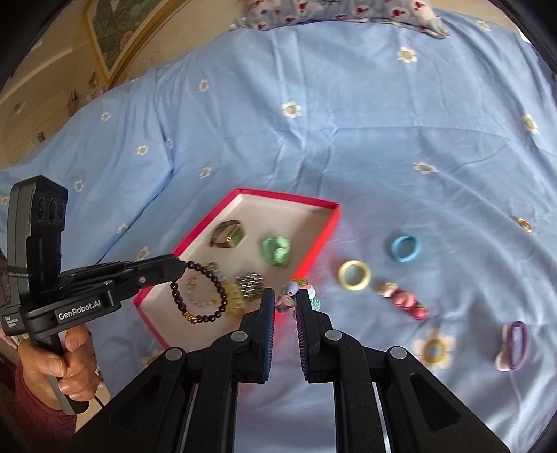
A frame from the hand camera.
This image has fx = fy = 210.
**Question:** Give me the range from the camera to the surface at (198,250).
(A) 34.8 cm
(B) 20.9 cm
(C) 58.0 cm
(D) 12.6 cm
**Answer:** A

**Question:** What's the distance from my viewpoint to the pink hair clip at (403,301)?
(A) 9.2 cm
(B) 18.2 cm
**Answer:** B

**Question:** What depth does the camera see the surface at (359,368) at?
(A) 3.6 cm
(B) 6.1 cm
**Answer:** B

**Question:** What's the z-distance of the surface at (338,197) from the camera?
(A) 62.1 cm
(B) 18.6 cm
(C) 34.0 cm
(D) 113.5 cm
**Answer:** C

